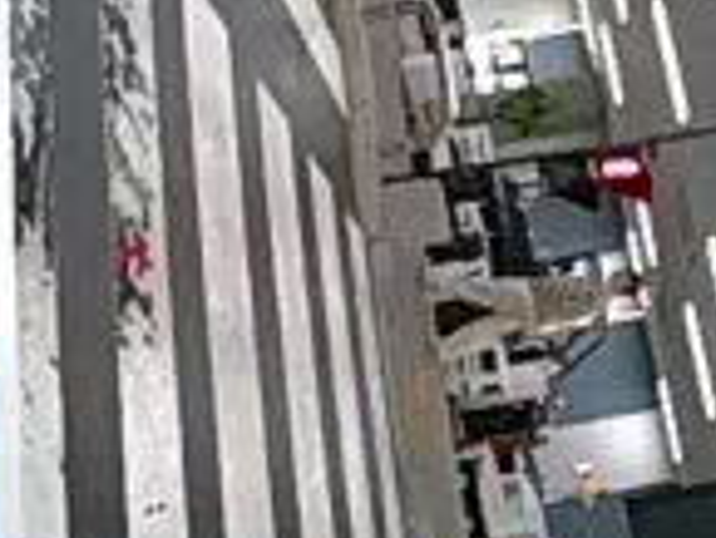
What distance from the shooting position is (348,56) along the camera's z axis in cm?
740.8

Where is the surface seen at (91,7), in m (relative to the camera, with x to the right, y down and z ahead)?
(-0.741, -0.736, 3.065)

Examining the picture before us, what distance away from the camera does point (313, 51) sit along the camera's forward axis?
251.65 inches

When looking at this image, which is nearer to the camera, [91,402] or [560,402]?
[91,402]

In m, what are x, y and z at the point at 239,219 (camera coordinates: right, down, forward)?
(-0.448, -0.192, 4.190)

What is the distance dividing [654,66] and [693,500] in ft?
22.19

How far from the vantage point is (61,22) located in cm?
283.7

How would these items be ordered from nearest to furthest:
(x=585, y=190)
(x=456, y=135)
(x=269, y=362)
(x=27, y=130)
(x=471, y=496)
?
(x=27, y=130), (x=269, y=362), (x=585, y=190), (x=456, y=135), (x=471, y=496)

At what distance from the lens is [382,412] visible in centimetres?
669.0

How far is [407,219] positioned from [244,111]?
3.06 m

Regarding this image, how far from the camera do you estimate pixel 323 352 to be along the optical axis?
525.5cm

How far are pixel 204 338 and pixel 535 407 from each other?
23.180 feet

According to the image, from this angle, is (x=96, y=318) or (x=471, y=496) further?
(x=471, y=496)

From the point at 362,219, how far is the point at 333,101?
79.1cm

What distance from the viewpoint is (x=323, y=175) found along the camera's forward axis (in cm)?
606.7

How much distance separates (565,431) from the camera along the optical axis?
33.332 feet

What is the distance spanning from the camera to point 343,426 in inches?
212.63

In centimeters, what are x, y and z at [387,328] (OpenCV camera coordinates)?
(21.5, 40.3, 736.5)

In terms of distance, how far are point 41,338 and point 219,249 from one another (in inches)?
57.99

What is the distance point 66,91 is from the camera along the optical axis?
2785 mm

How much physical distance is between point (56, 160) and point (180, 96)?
109.1 cm

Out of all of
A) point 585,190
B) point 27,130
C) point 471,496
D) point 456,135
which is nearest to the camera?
point 27,130
